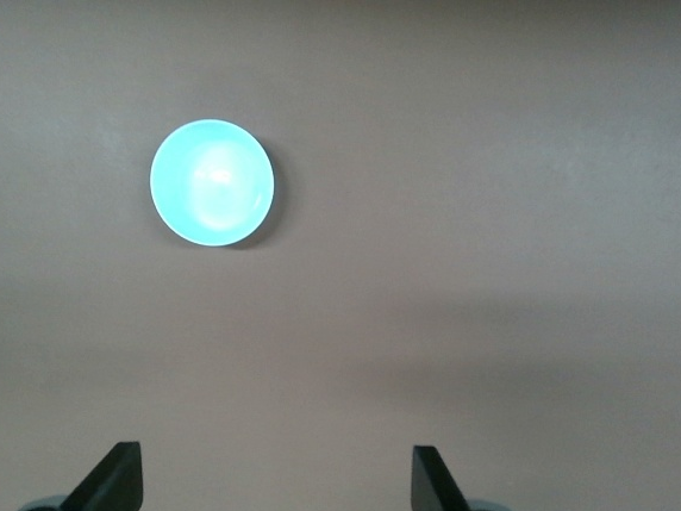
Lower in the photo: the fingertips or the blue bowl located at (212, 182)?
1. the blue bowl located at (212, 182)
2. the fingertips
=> 2.
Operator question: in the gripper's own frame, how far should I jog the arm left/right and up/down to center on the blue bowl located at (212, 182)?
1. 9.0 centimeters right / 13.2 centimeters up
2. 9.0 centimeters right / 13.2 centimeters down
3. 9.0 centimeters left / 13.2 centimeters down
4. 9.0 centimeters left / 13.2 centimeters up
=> 4.
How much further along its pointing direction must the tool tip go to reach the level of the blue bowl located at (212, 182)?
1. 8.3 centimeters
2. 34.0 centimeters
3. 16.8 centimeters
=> 2.
